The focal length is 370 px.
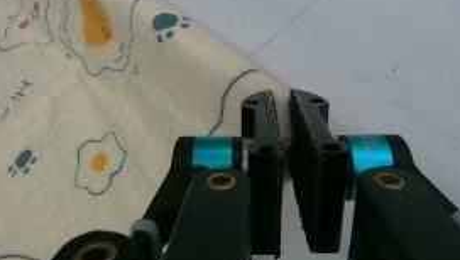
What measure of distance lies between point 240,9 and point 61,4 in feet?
0.390

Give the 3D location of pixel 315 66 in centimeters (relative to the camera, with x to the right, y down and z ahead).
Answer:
(3.8, -2.8, 15.9)

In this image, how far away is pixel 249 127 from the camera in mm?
98

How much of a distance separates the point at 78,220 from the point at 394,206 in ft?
0.474

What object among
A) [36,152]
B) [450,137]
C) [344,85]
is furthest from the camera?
[36,152]

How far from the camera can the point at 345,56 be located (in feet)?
0.512

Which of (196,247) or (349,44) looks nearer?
(196,247)

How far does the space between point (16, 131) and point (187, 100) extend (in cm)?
11.1

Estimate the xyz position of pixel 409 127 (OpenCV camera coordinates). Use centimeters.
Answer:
(6.7, -0.1, 13.4)

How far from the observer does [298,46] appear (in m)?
0.167

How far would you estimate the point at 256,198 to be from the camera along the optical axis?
0.259ft

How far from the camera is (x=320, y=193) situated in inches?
3.06

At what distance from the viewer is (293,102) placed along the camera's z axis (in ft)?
0.345

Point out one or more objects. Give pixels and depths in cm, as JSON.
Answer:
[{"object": "cloth", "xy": [56, 100], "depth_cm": 20.6}]

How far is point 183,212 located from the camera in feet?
0.202

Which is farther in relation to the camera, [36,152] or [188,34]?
[36,152]

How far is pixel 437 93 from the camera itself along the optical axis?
13.5cm

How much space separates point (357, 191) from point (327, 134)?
0.016 m
